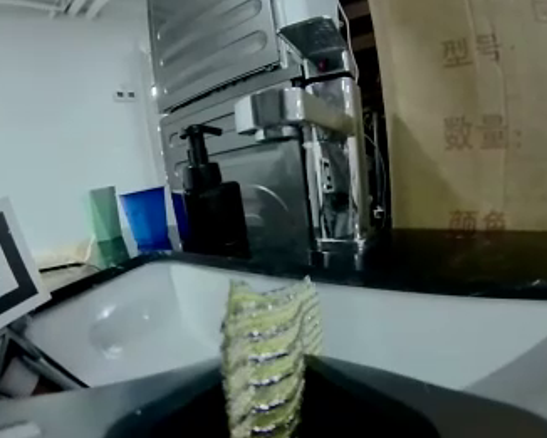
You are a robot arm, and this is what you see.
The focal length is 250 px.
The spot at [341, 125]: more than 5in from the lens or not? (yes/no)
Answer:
Yes.
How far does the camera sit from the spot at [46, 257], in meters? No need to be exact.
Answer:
0.27m.
